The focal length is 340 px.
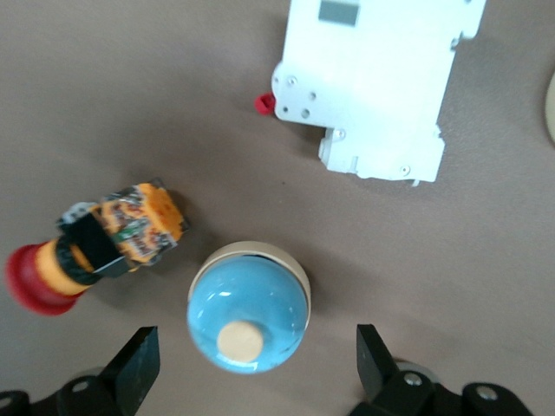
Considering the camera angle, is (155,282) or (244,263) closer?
(244,263)

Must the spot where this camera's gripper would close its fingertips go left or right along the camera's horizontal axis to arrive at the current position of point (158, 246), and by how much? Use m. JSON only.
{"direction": "left", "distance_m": 0.044}

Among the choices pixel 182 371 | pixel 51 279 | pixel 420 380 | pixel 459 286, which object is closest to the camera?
pixel 420 380

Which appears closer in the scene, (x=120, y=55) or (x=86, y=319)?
(x=120, y=55)

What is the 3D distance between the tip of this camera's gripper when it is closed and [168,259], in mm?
62

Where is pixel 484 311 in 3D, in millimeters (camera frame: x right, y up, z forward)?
(111, -56, 180)

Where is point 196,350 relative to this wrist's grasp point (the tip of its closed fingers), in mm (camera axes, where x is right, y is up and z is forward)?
(-38, -23, 33)

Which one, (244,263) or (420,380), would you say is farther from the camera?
(244,263)

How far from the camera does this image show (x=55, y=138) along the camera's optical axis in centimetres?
16.8

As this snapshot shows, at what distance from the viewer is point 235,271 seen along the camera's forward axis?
15.3cm

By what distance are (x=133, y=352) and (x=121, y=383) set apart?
12 millimetres

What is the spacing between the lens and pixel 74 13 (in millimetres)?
152

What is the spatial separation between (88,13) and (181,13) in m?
0.043

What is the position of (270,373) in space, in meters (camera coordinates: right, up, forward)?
(-0.005, -0.098, 0.198)

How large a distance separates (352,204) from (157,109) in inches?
4.19

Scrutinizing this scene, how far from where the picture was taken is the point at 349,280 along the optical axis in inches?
7.09

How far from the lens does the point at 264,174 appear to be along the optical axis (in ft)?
0.550

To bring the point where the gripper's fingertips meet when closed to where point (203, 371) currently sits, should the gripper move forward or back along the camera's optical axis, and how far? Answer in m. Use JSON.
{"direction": "forward", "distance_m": 0.036}

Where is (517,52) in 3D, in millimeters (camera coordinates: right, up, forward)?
(105, 70, 147)

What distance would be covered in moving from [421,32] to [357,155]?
47 millimetres

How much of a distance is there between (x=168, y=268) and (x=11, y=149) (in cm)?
10.0

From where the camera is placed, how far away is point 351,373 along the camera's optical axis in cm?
19.5

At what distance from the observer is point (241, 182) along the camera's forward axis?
0.169m

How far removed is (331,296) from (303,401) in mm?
73

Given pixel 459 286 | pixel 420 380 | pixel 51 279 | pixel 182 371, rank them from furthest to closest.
pixel 182 371 → pixel 459 286 → pixel 51 279 → pixel 420 380

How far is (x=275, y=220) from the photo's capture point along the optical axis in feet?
0.571

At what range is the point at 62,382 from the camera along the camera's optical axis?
20.8 centimetres
